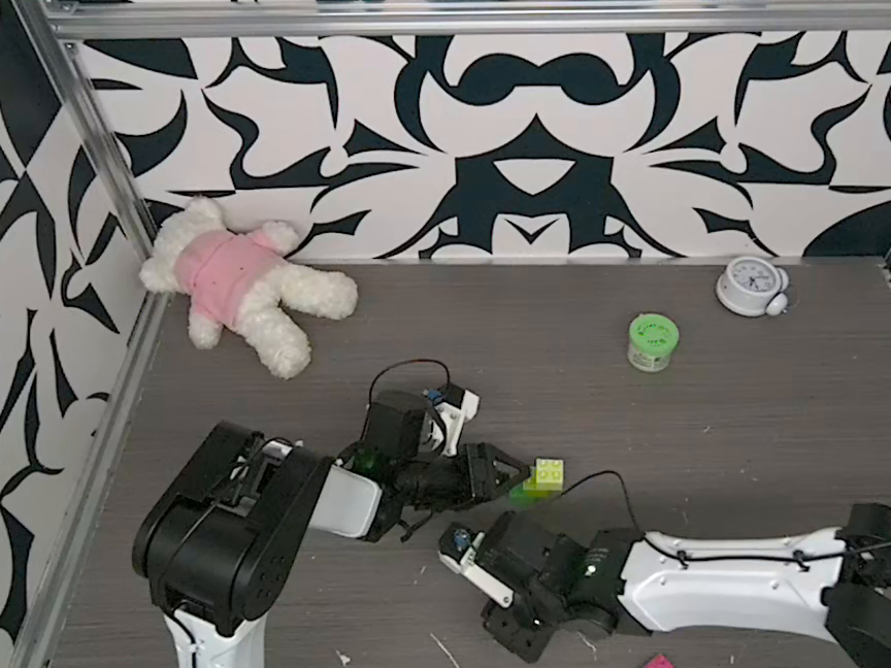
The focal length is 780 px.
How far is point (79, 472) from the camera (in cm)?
105.4
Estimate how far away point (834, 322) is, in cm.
120.2
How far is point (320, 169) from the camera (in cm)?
114.3
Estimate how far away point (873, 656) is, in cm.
45.9
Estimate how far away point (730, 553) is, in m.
0.563
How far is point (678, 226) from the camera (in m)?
1.227
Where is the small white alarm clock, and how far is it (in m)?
(754, 286), 1.156 m
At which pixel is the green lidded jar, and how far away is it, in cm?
(653, 336), 108.0 cm
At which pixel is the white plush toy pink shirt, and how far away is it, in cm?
(230, 277), 108.0 cm
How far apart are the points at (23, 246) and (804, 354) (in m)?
1.040
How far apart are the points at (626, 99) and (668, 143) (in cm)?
9.8
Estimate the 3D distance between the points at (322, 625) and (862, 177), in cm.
96.7
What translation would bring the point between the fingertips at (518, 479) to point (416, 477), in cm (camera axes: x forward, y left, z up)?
-10.9, 11.5, 2.1
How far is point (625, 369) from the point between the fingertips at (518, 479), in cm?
24.8
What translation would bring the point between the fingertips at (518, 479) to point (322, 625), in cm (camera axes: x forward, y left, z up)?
-9.0, 22.2, -14.7
